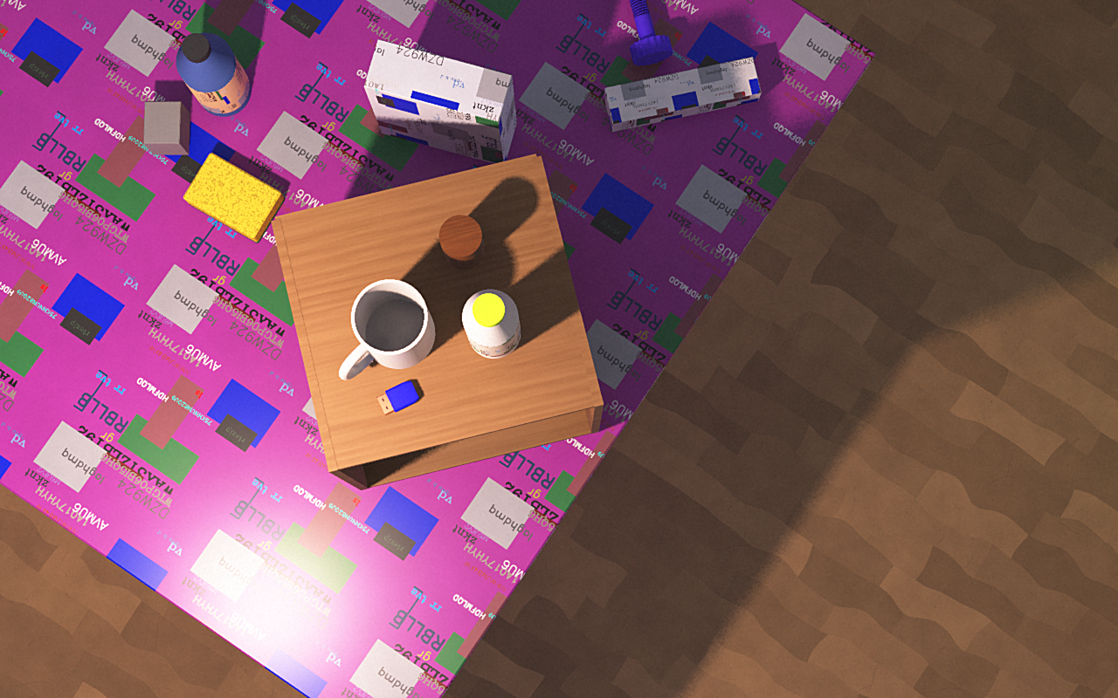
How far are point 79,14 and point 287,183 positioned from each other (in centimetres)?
32.6

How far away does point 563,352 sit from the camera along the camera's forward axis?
6.182 feet

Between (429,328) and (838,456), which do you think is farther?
(838,456)

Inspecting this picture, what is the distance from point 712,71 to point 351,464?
664mm

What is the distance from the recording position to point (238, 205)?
7.128ft

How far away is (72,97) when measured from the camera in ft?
7.306

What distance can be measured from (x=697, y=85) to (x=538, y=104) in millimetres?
189

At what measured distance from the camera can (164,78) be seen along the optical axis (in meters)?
2.230

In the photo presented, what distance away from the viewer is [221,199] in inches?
85.58

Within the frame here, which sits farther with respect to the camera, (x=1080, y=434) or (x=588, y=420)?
(x=1080, y=434)

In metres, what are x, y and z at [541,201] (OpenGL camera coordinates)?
(-0.017, 0.149, -1.905)

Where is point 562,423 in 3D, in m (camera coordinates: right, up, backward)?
(0.005, -0.086, -2.163)

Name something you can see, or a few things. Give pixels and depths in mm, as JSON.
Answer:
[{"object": "bottle", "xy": [492, 323], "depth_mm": 1740}, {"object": "sponge", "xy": [234, 197], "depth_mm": 2174}]

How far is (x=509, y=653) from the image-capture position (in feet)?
9.394

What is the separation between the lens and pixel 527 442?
216.0cm

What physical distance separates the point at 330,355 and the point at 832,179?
4.239 feet

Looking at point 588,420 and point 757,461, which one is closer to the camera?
point 588,420

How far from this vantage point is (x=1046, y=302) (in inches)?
115.51
